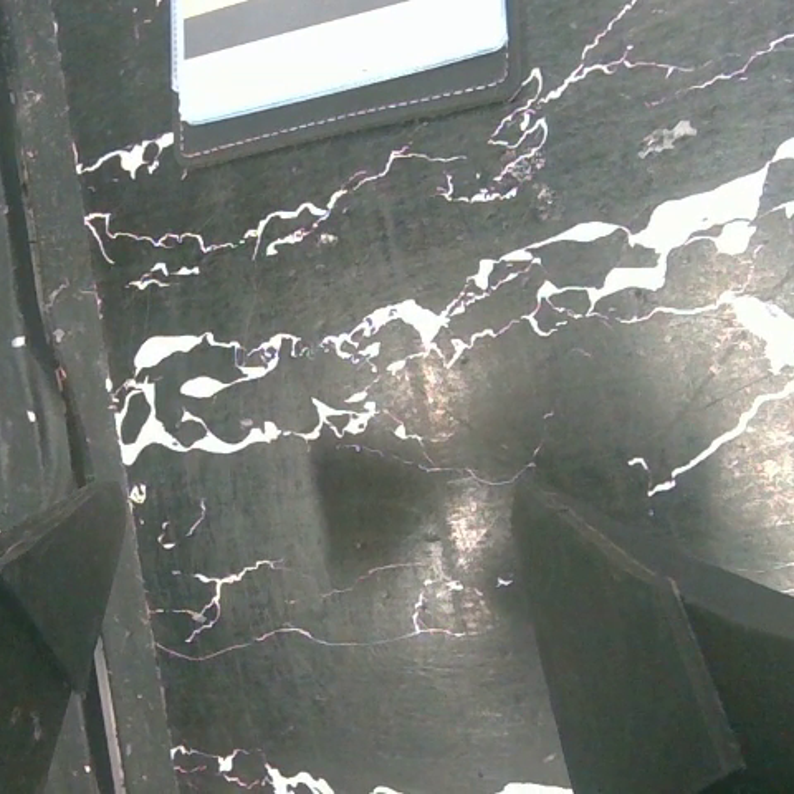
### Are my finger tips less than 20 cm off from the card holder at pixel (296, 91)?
yes

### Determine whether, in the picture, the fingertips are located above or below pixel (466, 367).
below

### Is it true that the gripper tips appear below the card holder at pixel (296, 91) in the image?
yes

